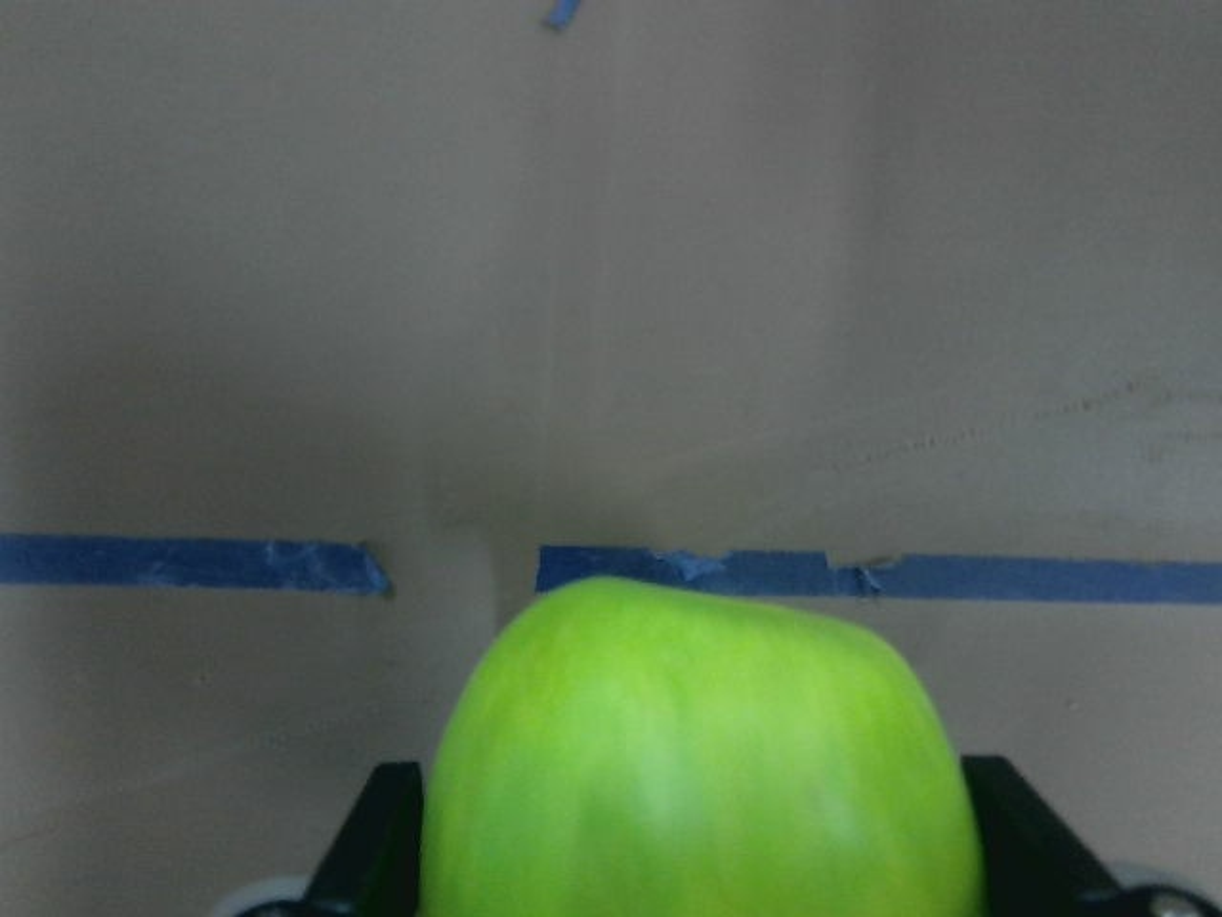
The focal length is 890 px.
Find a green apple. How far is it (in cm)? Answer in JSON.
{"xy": [659, 753], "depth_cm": 14.3}
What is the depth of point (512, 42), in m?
0.151
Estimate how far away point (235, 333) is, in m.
0.159
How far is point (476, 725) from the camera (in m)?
0.159
